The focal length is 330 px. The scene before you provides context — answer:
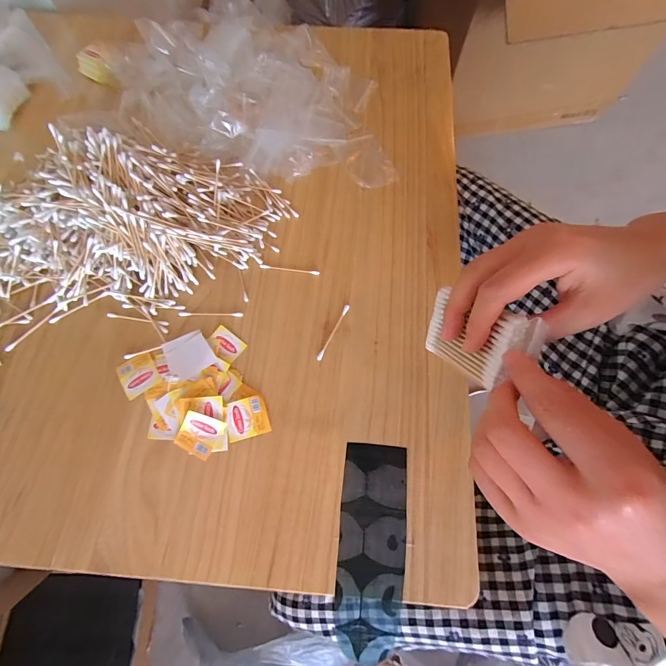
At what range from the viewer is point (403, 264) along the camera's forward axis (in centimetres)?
40.2

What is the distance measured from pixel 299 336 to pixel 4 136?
54.4 centimetres

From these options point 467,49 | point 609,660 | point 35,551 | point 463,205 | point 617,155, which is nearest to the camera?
point 609,660

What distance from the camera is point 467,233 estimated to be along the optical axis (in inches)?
17.41

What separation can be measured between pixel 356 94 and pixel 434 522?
1.870 ft

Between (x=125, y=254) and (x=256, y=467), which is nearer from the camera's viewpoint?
(x=256, y=467)

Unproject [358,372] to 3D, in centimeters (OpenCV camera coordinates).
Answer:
(2.7, 4.2, 35.6)

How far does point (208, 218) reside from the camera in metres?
0.387

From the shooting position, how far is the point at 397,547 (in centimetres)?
30.4

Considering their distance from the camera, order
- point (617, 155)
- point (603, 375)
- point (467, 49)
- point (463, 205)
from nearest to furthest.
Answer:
1. point (603, 375)
2. point (463, 205)
3. point (467, 49)
4. point (617, 155)

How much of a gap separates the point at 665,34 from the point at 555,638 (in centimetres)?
172.1

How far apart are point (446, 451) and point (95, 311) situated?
0.414 metres

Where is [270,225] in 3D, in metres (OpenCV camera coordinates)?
(-0.078, -0.135, 0.416)

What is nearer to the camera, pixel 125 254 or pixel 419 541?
pixel 419 541

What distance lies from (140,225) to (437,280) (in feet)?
1.106

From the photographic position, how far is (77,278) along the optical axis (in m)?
0.375

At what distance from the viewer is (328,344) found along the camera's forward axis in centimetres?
36.7

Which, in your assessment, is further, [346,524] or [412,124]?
[412,124]

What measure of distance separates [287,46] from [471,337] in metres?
0.557

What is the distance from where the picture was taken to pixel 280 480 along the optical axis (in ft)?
1.062

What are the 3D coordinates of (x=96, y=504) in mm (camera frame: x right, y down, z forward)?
(-228, 166, 320)

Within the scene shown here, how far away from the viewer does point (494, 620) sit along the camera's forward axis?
0.957 ft

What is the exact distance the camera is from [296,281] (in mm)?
392
